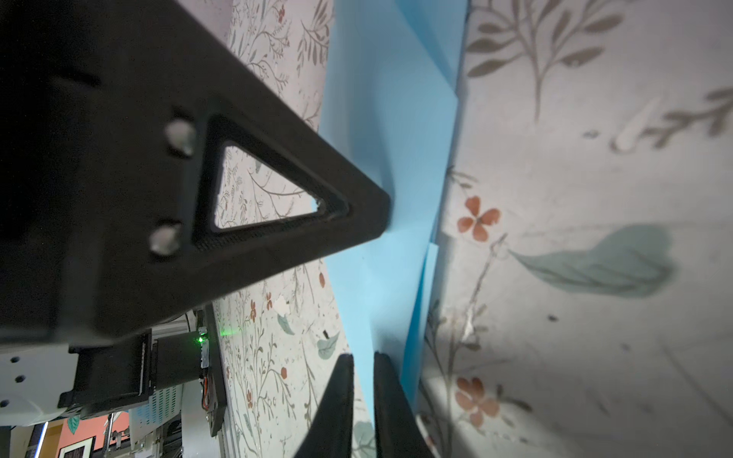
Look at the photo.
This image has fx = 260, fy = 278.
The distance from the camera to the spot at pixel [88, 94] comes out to 44 mm.
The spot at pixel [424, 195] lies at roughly 91 mm from the camera.
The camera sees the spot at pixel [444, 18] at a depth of 88 mm.
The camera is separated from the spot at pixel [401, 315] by 97 mm.
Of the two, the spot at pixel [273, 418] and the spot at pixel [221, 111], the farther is the spot at pixel [273, 418].
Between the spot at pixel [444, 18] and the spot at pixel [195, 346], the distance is 428 mm.
